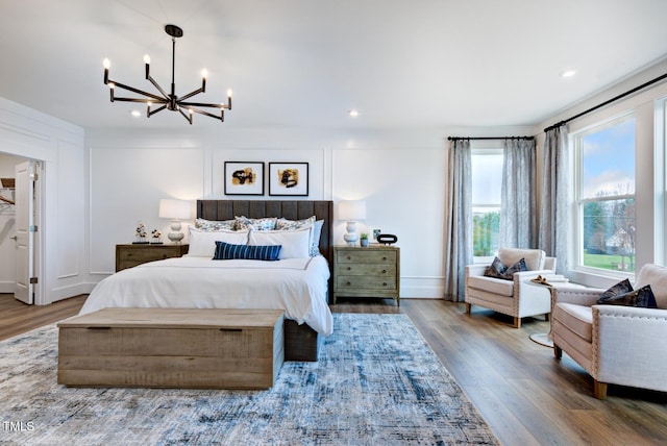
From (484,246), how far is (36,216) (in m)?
6.35

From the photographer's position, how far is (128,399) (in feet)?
6.31

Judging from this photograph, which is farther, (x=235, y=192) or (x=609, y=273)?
(x=235, y=192)

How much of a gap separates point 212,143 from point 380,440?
4457mm

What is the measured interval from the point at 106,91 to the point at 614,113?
5.36m

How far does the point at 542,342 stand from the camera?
2947 mm

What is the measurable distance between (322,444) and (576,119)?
14.3 feet

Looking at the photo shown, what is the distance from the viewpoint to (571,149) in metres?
3.90

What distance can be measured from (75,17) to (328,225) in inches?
131

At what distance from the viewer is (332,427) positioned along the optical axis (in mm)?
1685

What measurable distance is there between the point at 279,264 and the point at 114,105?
2962mm

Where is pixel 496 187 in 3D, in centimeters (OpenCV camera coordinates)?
(246, -54, 473)

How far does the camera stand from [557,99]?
11.7 ft

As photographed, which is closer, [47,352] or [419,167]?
[47,352]

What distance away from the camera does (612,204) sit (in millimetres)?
3398

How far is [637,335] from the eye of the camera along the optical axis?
1943 mm

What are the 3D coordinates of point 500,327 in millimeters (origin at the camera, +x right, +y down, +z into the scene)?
(1814, 1136, 3395)

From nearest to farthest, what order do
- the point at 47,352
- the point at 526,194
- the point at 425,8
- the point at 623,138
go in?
the point at 425,8
the point at 47,352
the point at 623,138
the point at 526,194

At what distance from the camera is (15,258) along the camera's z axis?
4.88 meters

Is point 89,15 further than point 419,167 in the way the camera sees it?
No

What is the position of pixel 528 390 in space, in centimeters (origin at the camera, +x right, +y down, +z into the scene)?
(132, 113, 211)

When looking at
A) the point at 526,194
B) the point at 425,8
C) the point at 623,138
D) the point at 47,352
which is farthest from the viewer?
the point at 526,194

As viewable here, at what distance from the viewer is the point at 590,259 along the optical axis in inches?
144
